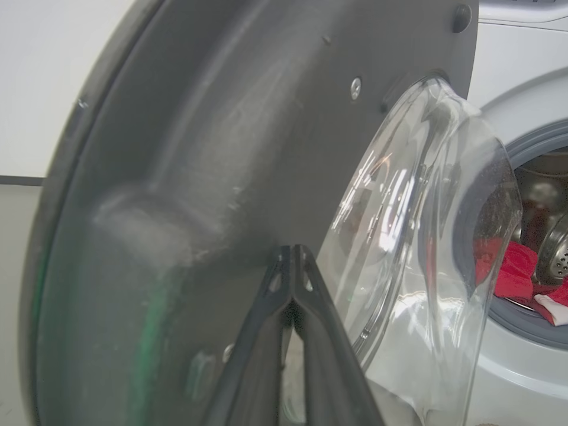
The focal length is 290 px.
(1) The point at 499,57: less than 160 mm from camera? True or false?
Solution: false
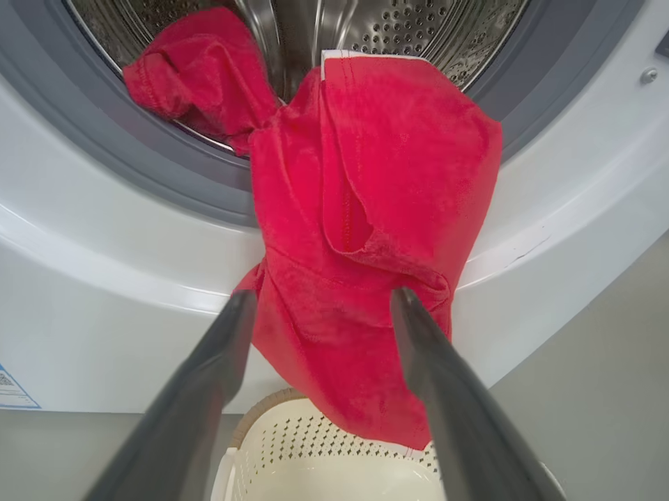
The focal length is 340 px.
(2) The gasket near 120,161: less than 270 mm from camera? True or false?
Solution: true
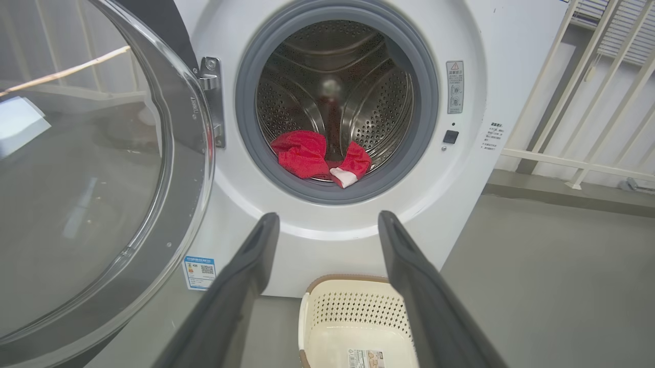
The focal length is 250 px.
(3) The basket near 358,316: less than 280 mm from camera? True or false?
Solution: false
